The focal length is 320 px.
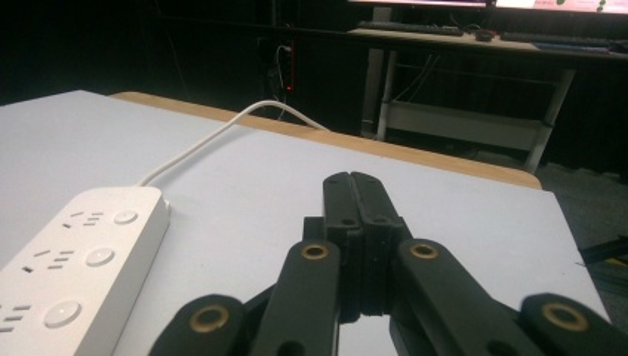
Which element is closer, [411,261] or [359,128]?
[411,261]

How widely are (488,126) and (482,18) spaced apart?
51.7cm

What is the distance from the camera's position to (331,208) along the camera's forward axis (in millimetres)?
86

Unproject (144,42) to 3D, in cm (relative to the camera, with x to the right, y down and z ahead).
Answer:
(-67.1, -53.6, 126.7)

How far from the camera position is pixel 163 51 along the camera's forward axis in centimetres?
132.9

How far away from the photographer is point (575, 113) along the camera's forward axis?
6.253ft

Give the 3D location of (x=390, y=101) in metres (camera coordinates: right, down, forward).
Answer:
(0.420, -0.417, 1.767)

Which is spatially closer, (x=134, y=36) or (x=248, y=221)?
(x=248, y=221)

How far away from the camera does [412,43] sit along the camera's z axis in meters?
1.070

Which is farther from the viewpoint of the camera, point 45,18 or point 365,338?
point 45,18

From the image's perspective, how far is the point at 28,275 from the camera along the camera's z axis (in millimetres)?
187

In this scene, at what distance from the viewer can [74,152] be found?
1.295 ft

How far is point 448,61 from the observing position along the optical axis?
1.954 meters

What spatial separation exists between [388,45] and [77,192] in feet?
3.384

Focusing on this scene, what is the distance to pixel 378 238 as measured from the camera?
76mm

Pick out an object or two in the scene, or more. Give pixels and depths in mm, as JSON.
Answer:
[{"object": "strip", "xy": [73, 260], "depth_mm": 200}]

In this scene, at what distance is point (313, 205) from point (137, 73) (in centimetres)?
128.1

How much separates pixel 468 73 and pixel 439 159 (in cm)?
173.3
